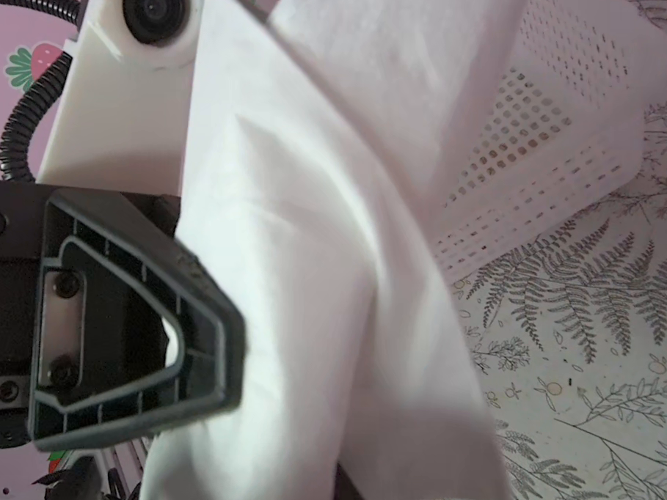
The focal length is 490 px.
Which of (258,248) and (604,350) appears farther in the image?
(604,350)

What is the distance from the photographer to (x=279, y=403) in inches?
3.01

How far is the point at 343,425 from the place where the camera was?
81mm

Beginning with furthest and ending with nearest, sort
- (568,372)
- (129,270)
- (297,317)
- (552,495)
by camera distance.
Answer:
(568,372), (552,495), (129,270), (297,317)

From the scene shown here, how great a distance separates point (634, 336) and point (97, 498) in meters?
0.37

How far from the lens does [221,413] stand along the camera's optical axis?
8.4 cm

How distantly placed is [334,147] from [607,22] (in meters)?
0.36

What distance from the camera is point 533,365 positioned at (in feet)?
1.32

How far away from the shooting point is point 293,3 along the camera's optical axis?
77 millimetres

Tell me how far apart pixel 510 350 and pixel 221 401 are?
36.6cm

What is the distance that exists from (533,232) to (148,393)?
386 millimetres

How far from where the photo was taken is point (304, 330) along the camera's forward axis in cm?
7.7

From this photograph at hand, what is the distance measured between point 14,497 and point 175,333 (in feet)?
1.39

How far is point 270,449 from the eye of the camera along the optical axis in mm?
76

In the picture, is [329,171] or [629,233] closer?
[329,171]

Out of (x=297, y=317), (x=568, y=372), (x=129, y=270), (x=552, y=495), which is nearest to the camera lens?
(x=297, y=317)

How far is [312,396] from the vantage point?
77 mm

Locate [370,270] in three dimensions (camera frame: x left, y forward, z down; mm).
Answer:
(-5, 80, 3)

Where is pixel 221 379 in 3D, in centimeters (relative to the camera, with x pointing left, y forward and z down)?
(1.8, 8.0, 2.0)

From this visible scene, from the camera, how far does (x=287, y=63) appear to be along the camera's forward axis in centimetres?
7.7

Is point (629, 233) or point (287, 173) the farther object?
point (629, 233)

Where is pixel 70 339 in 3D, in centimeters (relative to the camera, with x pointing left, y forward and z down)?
(7.0, 12.1, 2.3)

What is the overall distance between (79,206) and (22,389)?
0.06 m
